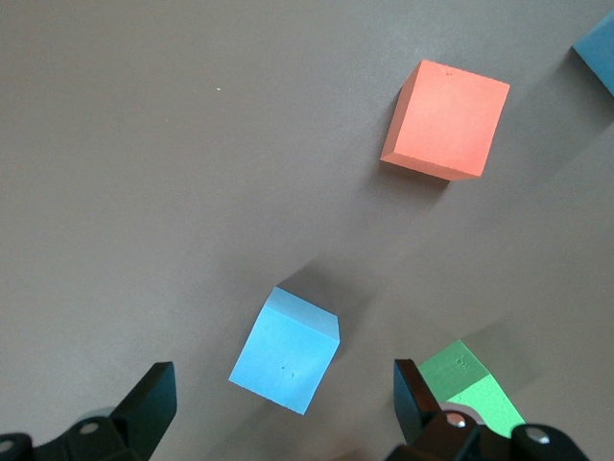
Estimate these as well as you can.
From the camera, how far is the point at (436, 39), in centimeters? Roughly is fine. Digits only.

29

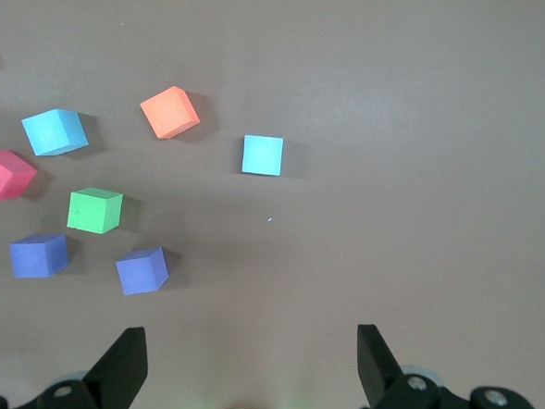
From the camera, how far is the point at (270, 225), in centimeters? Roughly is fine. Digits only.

64

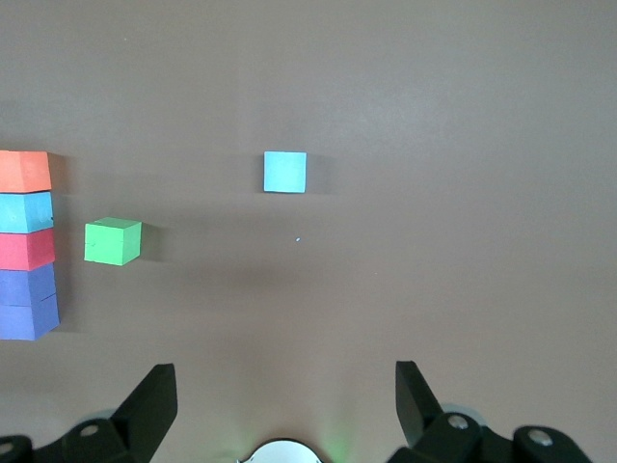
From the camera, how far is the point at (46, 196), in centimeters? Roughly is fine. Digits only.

61

